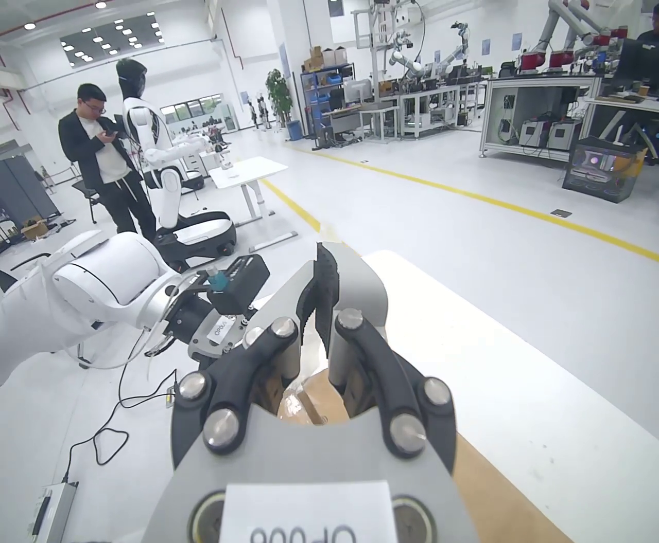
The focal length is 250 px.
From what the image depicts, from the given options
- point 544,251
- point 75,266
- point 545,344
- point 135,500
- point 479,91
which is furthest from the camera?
point 479,91

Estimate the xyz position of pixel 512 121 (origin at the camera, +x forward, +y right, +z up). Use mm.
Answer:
(2721, 2332, 1697)

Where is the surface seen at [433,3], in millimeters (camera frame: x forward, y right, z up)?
(4301, 2286, 5077)

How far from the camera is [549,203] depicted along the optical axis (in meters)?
1.928

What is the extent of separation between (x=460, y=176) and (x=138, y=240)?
10.463 ft

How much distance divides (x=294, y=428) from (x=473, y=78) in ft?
19.873

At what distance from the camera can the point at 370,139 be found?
198.34 inches

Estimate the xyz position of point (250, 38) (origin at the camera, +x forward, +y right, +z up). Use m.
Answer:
(5.616, -1.577, 5.411)

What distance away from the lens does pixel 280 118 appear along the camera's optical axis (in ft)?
19.780

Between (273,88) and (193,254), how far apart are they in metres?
5.517

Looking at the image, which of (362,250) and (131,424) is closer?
(131,424)

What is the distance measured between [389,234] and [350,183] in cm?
140.1

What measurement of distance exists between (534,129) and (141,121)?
3691 millimetres

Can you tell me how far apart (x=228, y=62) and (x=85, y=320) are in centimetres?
769.7

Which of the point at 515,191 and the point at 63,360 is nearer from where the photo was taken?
the point at 63,360

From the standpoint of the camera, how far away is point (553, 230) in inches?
64.83

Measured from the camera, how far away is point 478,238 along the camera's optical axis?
5.786 feet

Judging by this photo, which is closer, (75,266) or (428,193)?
(75,266)

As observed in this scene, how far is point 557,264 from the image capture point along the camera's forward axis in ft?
4.578

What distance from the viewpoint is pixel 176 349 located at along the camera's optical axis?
145.2 cm

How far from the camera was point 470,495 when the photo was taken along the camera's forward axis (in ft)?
0.677

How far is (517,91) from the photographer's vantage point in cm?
258.5

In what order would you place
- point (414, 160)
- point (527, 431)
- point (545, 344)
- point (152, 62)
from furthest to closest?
point (152, 62) → point (414, 160) → point (545, 344) → point (527, 431)
